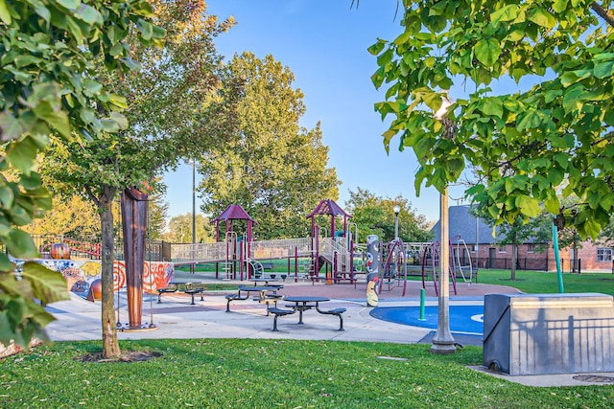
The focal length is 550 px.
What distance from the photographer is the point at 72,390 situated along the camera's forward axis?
6512 mm

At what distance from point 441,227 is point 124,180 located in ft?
18.4

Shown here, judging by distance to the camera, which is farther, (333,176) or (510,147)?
(333,176)

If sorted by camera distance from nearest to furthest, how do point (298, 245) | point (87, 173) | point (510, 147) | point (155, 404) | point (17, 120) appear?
point (17, 120)
point (510, 147)
point (155, 404)
point (87, 173)
point (298, 245)

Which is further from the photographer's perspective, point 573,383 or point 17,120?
point 573,383

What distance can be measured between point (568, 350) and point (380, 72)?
20.9 feet

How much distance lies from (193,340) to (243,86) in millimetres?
5631

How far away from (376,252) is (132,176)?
13.5 meters

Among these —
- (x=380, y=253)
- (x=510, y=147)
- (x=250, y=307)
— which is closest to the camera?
(x=510, y=147)

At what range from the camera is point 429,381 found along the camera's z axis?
7168 millimetres

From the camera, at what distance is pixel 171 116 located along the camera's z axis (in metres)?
10.3

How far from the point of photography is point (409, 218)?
177 ft

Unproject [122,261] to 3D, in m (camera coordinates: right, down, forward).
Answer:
(-8.16, 2.54, 24.16)

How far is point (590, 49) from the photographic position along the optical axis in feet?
10.4

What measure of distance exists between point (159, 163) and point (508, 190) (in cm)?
837

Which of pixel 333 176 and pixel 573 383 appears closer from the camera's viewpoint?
pixel 573 383

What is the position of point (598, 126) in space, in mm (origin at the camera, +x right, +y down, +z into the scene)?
(1563, -417, 2934)

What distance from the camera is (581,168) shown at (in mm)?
3781

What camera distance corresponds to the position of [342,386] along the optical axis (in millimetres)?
6848

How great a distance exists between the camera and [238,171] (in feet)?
144

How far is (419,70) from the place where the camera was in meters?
3.53

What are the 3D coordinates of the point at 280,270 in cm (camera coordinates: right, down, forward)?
(-230, 576, 4756)

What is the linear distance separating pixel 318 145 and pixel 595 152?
47.6 metres
